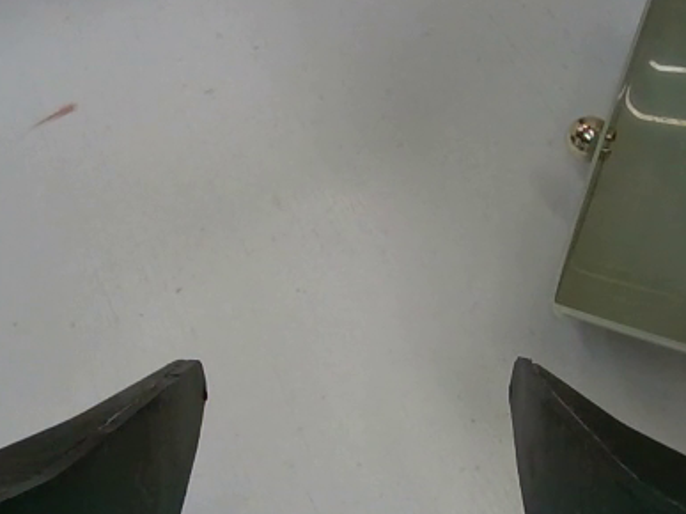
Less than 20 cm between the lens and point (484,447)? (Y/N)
N

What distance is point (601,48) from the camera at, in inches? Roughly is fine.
Looking through the camera, point (601,48) is about 17 in away.

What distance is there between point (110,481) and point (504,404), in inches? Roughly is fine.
A straight line from point (110,481) to point (504,404) would be 11 in long.

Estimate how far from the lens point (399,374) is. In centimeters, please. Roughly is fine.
Measured from the camera, point (399,374) is 37 cm away.

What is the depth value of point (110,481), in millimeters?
Seen from the camera, point (110,481) lies at a depth of 101 mm.

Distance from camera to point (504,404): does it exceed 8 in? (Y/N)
Y

